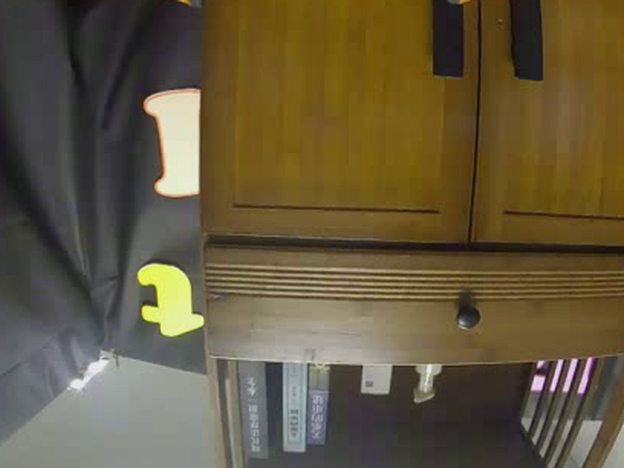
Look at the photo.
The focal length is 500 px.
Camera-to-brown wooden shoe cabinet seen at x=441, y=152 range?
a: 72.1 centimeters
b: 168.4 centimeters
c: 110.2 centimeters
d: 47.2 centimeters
d: 47.2 centimeters
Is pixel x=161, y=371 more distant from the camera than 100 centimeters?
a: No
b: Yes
b: Yes
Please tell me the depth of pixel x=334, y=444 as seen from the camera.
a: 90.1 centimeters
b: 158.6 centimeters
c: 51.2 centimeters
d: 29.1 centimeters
a: 90.1 centimeters
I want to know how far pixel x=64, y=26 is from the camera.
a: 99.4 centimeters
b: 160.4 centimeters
a: 99.4 centimeters
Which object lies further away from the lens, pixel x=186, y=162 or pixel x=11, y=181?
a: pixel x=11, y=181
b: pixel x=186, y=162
b: pixel x=186, y=162
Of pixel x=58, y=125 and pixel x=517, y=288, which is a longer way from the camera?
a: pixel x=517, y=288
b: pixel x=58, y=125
b: pixel x=58, y=125
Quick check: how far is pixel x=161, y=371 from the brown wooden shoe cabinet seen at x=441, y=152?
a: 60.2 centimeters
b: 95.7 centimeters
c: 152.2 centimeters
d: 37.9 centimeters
c: 152.2 centimeters
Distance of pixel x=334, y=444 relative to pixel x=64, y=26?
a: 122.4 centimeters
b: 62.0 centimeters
a: 122.4 centimeters
